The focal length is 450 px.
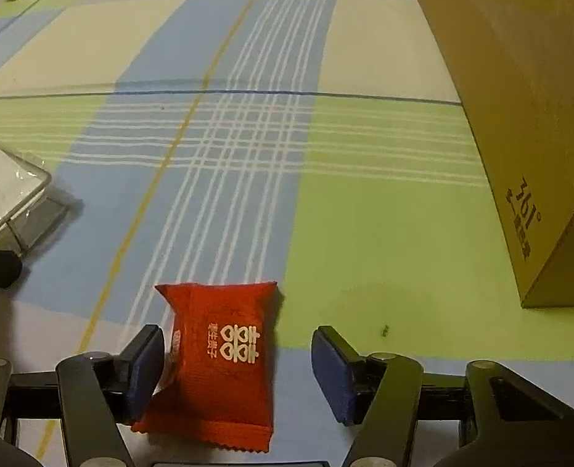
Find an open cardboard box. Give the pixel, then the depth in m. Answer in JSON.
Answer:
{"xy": [516, 58], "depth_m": 0.172}

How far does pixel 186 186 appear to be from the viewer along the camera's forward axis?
23.3 centimetres

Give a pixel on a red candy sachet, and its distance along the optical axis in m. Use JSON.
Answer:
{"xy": [221, 366], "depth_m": 0.137}

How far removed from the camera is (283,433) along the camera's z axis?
0.14 metres

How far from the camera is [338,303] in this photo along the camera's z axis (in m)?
0.19

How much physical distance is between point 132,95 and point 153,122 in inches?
1.60

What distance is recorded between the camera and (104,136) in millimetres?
267

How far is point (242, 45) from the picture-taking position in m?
0.33

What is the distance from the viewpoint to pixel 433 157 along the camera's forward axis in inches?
9.52

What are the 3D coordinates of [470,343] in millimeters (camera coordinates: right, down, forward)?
(74, 43, 171)

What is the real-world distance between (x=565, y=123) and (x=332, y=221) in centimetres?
11.4

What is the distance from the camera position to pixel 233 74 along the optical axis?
303mm

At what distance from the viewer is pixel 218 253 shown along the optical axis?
20.4 centimetres

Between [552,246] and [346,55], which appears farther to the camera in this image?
[346,55]

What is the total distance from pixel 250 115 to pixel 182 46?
0.12 meters

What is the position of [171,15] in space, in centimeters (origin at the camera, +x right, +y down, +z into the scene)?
(-10.2, -20.0, 37.9)

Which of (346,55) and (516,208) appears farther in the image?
(346,55)

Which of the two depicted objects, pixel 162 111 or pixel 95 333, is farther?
pixel 162 111

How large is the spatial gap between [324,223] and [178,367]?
102 mm
